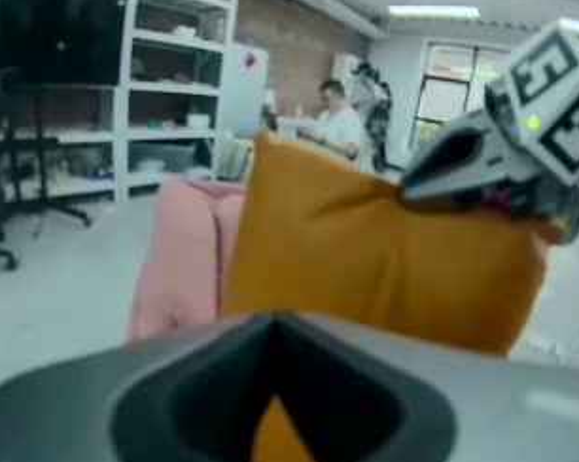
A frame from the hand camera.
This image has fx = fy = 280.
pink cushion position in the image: (184, 266)
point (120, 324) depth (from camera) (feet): 4.2
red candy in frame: no
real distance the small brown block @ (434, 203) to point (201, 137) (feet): small brown block not found
